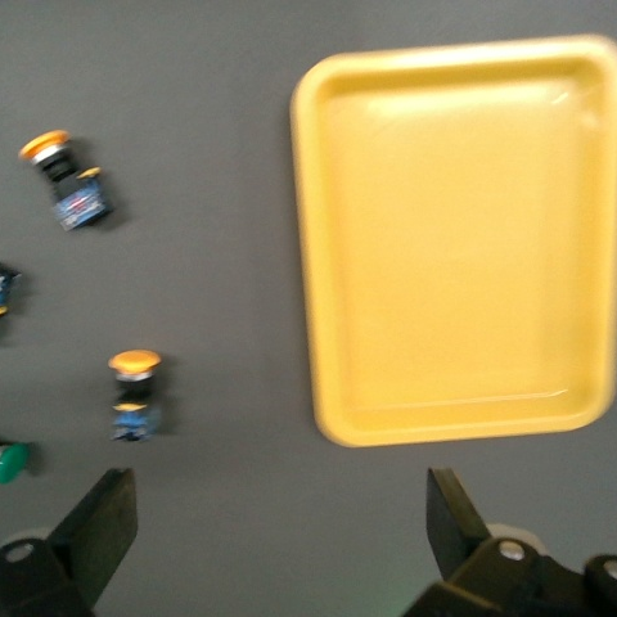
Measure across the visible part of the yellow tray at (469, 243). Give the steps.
True size ~ 33.6 cm
Edges: (457, 46), (487, 437)
Size in pixels = sqrt((487 - 457)**2 + (437 - 46)**2) = 392 px
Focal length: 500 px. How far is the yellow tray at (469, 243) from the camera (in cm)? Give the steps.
Depth = focal length * true size / size in pixels = 500 * 33.6 / 392 = 42.9 cm
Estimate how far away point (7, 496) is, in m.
0.508
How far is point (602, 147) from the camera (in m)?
0.407
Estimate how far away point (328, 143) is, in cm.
42.6
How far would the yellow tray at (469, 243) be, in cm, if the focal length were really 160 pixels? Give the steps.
Depth = focal length * true size / size in pixels = 160 * 33.6 / 392 = 13.7 cm
